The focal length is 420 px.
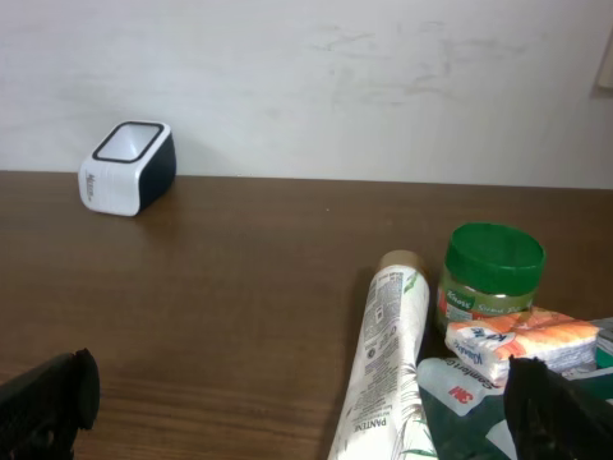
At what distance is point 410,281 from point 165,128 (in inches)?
15.68

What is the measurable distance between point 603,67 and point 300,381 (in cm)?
55.4

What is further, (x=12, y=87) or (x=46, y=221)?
(x=12, y=87)

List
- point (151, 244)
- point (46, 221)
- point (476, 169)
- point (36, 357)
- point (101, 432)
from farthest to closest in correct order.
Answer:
1. point (476, 169)
2. point (46, 221)
3. point (151, 244)
4. point (36, 357)
5. point (101, 432)

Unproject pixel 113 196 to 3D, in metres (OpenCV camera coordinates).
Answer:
(-0.242, -0.042, 0.508)

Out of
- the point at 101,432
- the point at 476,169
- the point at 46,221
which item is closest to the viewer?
the point at 101,432

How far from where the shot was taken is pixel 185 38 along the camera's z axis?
0.55m

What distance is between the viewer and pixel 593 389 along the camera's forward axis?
24.8cm

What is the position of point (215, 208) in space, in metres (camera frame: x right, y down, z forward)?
(-0.121, -0.028, 0.545)

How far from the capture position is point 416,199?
1.888 ft

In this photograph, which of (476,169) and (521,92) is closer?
(521,92)

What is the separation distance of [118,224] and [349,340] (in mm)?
328

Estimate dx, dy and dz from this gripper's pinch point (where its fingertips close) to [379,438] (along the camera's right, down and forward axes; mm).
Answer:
(41, 72, 117)

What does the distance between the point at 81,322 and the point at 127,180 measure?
0.668 feet

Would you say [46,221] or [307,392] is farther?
[46,221]

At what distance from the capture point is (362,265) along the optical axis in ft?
1.43

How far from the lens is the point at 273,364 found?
315 millimetres

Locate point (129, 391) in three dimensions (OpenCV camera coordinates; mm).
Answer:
(-127, 116, 290)

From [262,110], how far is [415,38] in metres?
0.22

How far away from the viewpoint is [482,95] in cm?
56.4

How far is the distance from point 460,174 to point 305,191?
231 mm

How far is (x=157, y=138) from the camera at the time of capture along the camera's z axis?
54.0 cm

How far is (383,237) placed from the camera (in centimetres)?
48.7

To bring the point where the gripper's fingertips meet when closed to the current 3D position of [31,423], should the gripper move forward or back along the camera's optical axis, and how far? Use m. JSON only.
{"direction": "back", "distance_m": 0.020}

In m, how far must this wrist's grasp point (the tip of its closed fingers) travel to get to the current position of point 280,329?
0.26

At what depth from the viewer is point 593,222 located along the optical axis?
524mm

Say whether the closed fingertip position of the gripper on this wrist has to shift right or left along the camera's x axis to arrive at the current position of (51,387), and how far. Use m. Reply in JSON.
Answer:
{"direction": "left", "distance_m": 0.047}
